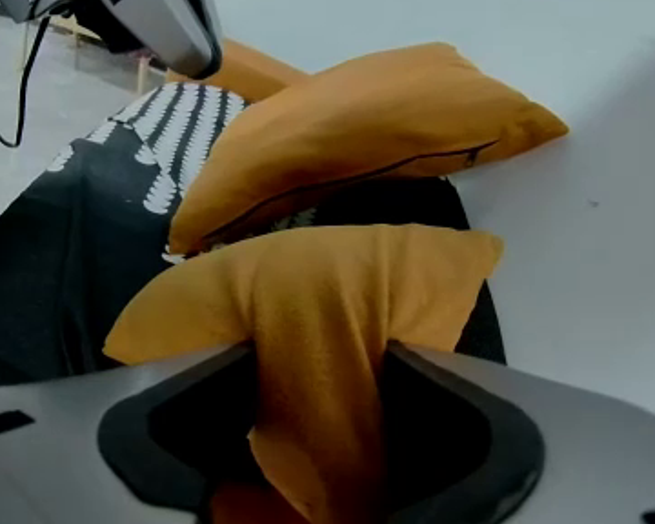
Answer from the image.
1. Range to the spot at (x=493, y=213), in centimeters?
The depth is 29.3 centimeters.
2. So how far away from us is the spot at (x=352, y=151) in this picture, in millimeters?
About 266 millimeters.
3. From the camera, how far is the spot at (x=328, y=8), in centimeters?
Roughly 87.6 centimeters from the viewpoint.
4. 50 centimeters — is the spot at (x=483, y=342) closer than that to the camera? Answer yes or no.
yes
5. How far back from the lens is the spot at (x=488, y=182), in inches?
The camera is 12.3 inches from the spot at (x=488, y=182).
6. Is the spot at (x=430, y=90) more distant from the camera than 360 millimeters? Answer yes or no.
no
